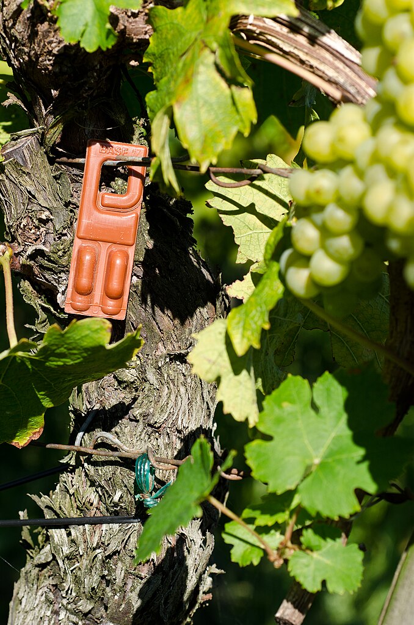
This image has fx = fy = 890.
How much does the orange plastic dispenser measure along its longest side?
Around 3.9 inches.

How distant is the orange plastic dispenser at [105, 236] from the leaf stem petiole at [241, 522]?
Around 7.4 inches.

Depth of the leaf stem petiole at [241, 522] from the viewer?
Around 15.6 inches.

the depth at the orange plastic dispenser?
Around 19.8 inches.

